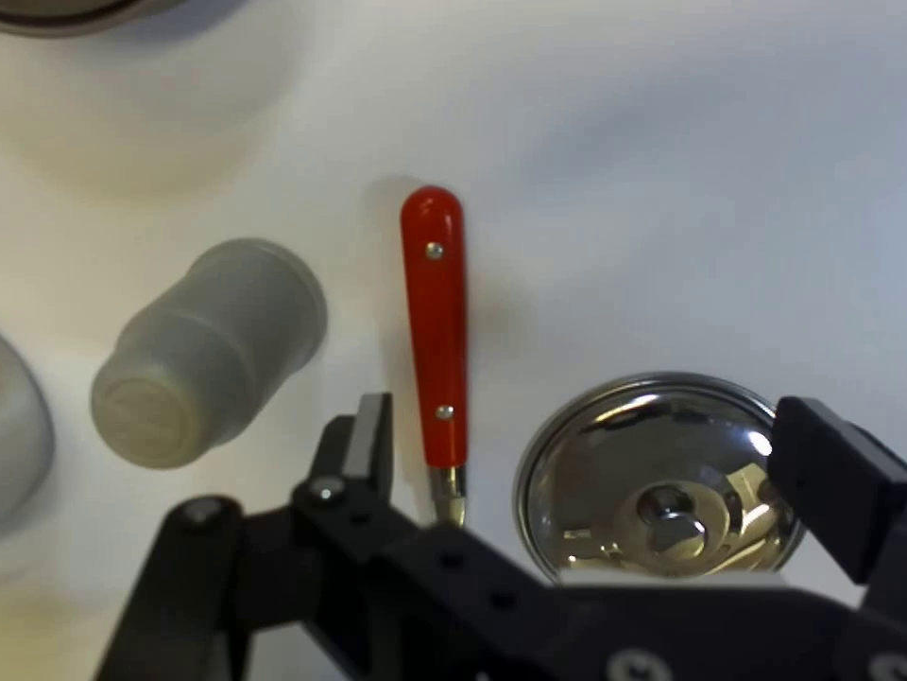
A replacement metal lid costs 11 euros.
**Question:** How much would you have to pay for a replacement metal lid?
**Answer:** A replacement metal lid costs 11 euros.

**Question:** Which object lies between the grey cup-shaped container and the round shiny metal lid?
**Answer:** A utensil with a red handle lies between them.

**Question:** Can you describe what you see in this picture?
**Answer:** Below my black gripper, a red-handled utensil, a grey cup-shaped container and a round shiny metal lid lie on a white surface, with other items partly visible at the edges.

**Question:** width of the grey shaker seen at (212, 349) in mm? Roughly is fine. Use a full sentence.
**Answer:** For the grey shaker seen at (212, 349), the width is 37 millimeters.

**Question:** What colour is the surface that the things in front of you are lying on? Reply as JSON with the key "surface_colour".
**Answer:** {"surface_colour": "white"}

